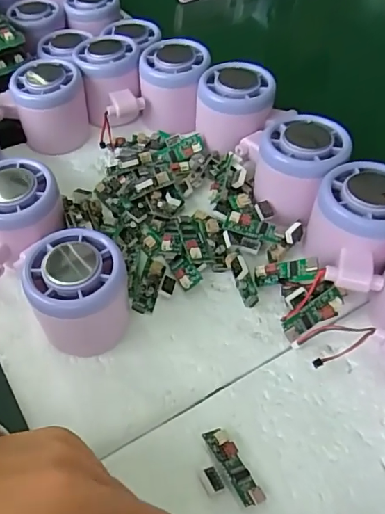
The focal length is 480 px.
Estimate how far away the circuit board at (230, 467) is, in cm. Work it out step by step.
Edges: (211, 430), (255, 505)
True span ≈ 4.3 cm
Span in the image = √((255 − 211)² + (505 − 430)²) = 87 px
Depth = focal length × true span ÷ span in the image = 480 × 4.3 ÷ 87 = 23.7 cm
